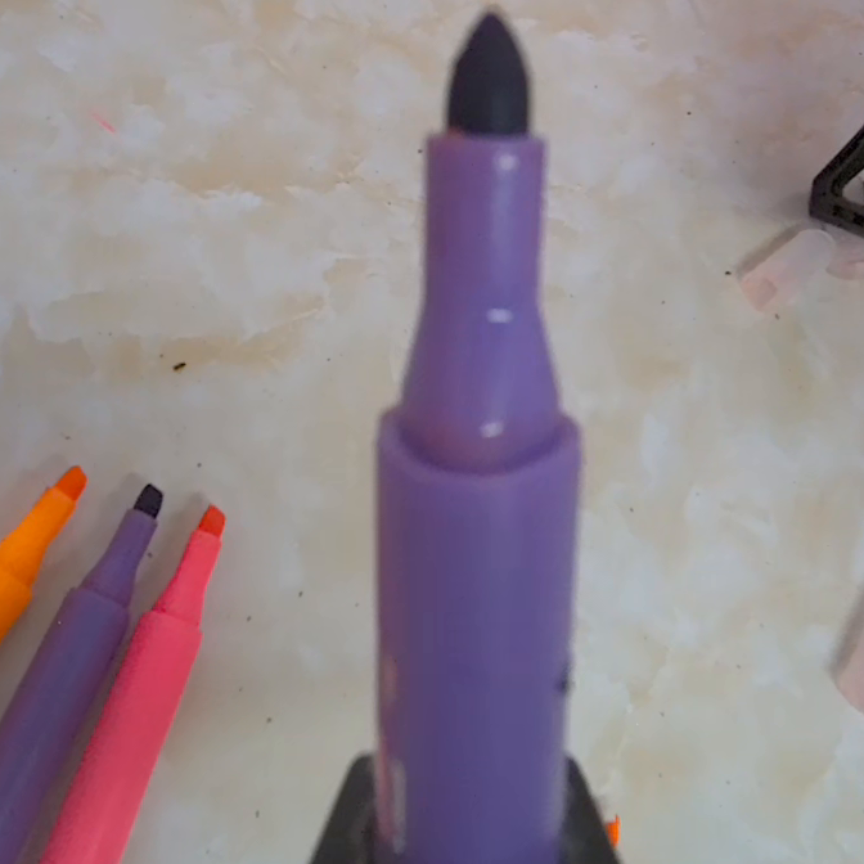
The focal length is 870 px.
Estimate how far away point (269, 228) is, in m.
0.25
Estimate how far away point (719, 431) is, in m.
0.28
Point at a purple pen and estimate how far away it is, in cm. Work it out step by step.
Pixel: (503, 760)
Edges: (378, 547), (573, 552)
Apparent size = sqrt((573 - 378)**2 + (552 - 547)**2) = 195 px
Actual size ~ 1.3 cm
Distance = focal length * actual size / apparent size = 870 * 1.3 / 195 = 5.8 cm
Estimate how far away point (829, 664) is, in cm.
26.6
